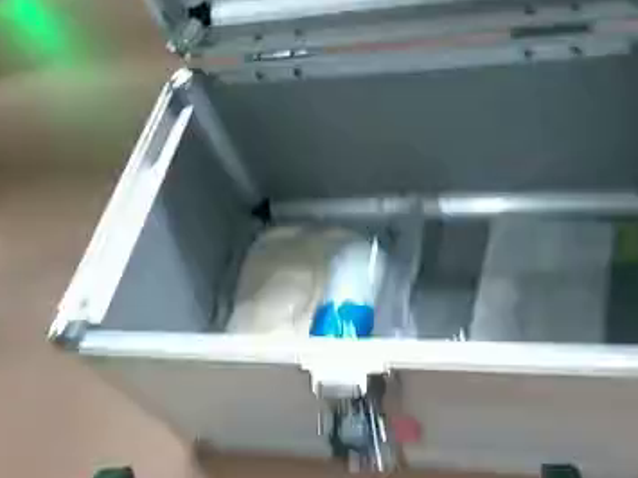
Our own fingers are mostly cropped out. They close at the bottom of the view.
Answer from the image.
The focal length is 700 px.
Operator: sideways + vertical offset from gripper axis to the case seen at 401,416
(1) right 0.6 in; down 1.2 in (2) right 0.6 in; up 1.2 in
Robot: 1
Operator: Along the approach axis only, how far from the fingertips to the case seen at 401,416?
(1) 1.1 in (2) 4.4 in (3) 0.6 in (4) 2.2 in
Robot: 2
